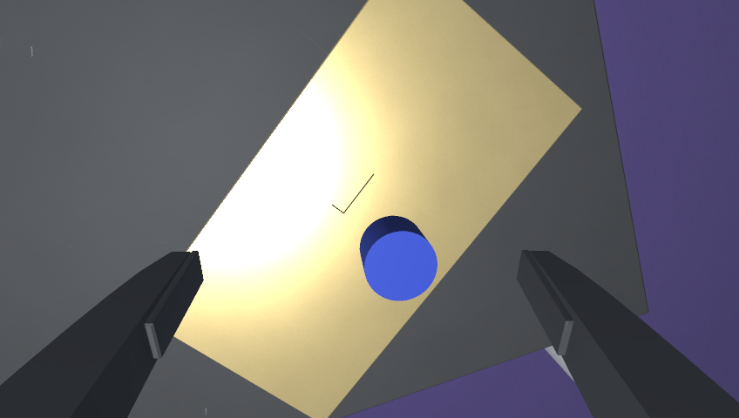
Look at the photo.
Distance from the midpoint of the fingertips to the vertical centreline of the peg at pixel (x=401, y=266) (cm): 3.1
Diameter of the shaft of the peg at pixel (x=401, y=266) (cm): 2.9
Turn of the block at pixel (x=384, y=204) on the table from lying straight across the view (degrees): 52
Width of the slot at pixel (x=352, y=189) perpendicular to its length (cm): 0.7
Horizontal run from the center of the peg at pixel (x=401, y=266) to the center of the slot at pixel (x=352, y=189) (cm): 3.2
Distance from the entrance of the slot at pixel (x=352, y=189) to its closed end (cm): 0.3
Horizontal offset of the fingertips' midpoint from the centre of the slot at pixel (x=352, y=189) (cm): 0.5
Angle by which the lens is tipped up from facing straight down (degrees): 14
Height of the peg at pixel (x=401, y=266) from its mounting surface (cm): 2.5
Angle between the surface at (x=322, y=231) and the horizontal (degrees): 0
